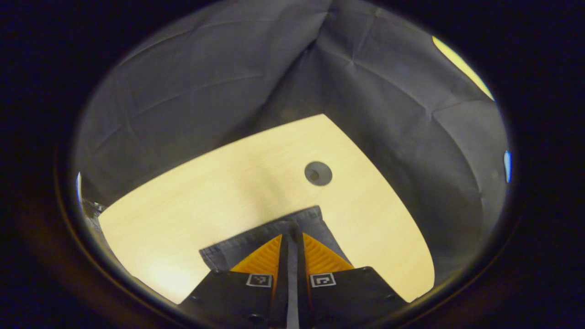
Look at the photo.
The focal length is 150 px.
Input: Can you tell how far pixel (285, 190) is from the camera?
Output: 214 mm.
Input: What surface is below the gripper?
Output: A pale wood-toned tabletop
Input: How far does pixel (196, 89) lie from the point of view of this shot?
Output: 486 mm.
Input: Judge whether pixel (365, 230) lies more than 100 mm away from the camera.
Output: Yes.
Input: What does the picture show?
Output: A gripper with orange and black fingers is over a pale wood-toned table with a dark piece of material and a round dark disc or hole on it, in front of dark grey drapes.
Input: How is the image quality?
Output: It is a slightly soft fisheye view with dark edges and a bright glare on the lower left of the table.
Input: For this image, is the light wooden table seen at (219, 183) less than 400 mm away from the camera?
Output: Yes.
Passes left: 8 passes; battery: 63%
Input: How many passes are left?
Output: 8 passes
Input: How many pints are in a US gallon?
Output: 8 pints
